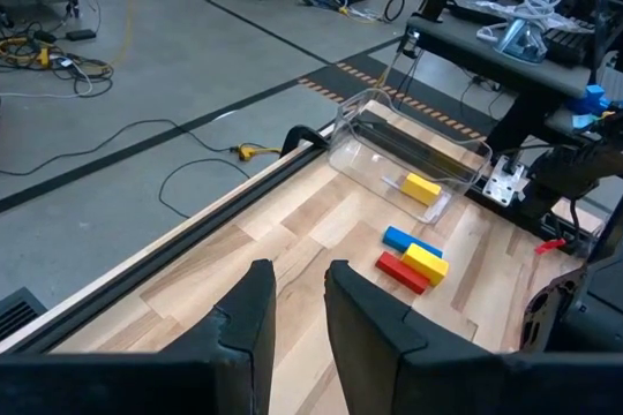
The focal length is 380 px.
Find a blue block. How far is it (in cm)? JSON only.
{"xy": [396, 240], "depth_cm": 57.8}
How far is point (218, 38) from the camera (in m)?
3.17
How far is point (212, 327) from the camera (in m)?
0.07
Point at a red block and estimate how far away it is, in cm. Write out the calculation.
Location: (388, 264)
Endpoints: (379, 257), (424, 287)
Span in pixels = √((424 - 379)² + (287 - 257)²) = 54 px
Actual span ≈ 7.4 cm
Depth = focal length × actual span / span in pixels = 380 × 7.4 / 54 = 52.1 cm
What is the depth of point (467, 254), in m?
0.61
